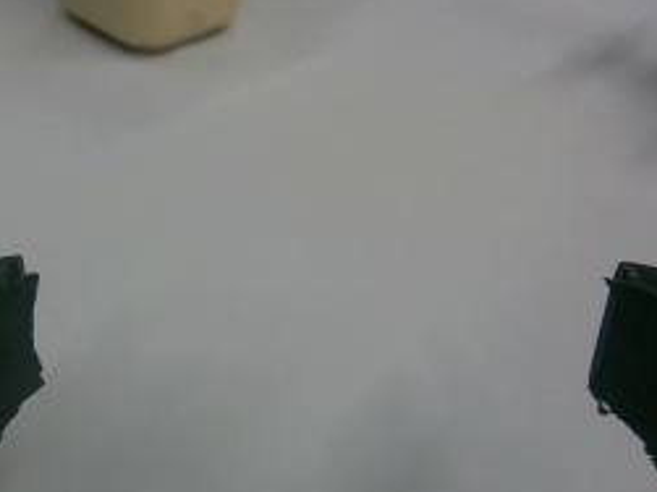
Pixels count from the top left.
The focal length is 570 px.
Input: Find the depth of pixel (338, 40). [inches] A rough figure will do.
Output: 14 inches
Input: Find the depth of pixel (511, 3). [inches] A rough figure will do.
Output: 17 inches
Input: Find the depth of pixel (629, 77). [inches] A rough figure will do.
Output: 15 inches
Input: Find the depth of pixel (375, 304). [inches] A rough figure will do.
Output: 8 inches
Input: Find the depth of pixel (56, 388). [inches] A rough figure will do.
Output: 6 inches
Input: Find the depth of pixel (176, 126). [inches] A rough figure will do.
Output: 10 inches
